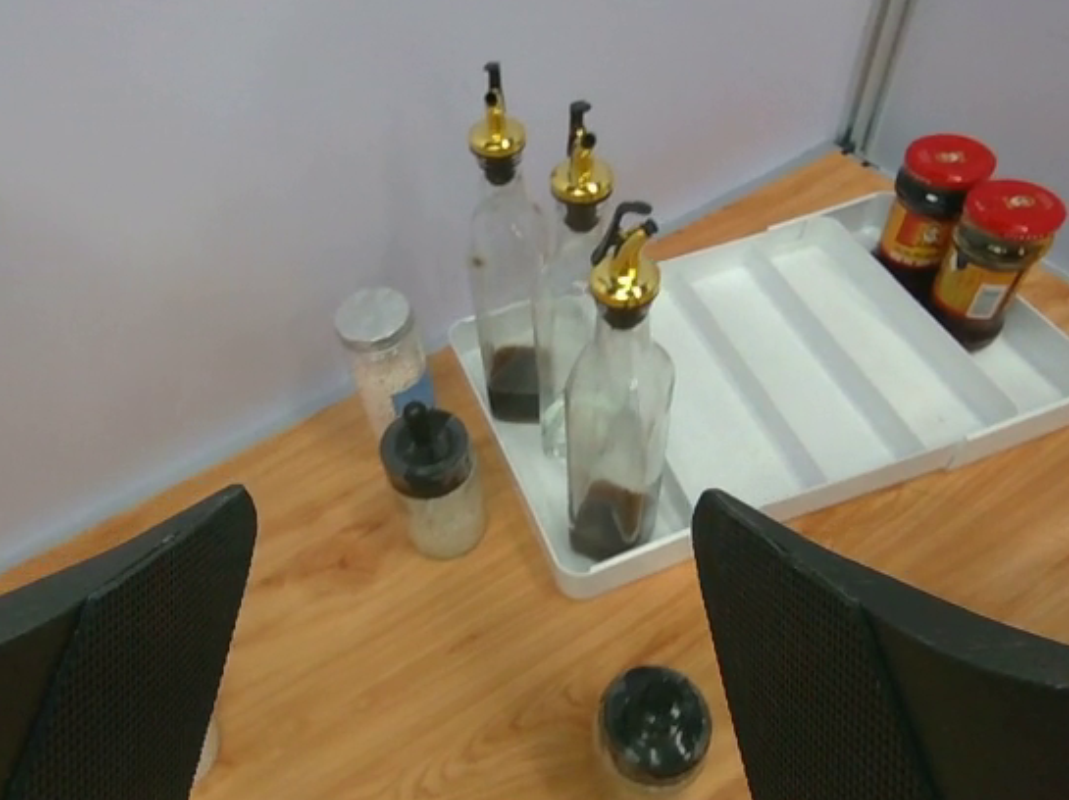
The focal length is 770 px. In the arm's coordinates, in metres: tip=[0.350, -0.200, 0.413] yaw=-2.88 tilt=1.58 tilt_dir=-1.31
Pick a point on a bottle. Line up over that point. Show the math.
Bottle: pixel (618, 391)
Where the gripper would land: below the image
Gap right in the image ≈ 0.053 m
Gap up in the image ≈ 0.204 m
Image right, in the arm's axes = (cos(yaw), sin(yaw)) = (cos(-2.88), sin(-2.88)) = (-0.966, -0.259)
Image up, in the arm's axes = (-sin(yaw), cos(yaw)) = (0.259, -0.966)
Move = gap right × image right + gap up × image up = 0.053 × (-0.966, -0.259) + 0.204 × (0.259, -0.966) = (0.002, -0.211) m
New position = tip + move = (0.350, -0.200) + (0.002, -0.211) = (0.352, -0.411) m
Distance to move = √(0.002² + (-0.211)²) = 0.211 m
Already lined up (within 0.02 m)? 0.211 ≥ 0.02, so no
